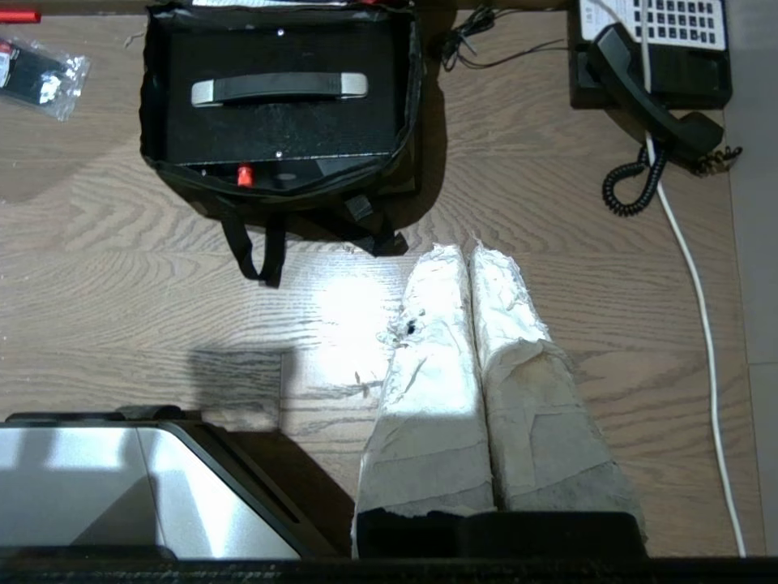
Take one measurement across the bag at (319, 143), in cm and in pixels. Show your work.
Actual size ≈ 30.6 cm
Endpoints: (141, 143), (417, 143)
Size in the image = 417 − 141 = 276 px
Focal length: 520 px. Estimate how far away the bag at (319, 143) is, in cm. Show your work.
Distance = focal length × actual size ÷ size in the image = 520 × 30.6 ÷ 276 = 57.7 cm
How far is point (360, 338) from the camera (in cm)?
69.6
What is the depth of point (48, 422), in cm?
43.0
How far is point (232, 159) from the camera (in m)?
0.583
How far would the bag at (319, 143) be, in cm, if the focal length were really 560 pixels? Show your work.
Distance = focal length × actual size ÷ size in the image = 560 × 30.6 ÷ 276 = 62.1 cm
